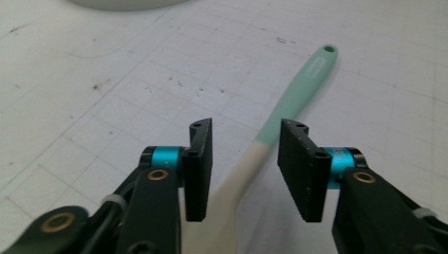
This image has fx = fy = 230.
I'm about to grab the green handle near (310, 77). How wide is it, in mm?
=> That'd be about 16 mm.
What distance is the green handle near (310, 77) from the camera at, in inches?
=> Its depth is about 6.2 in.
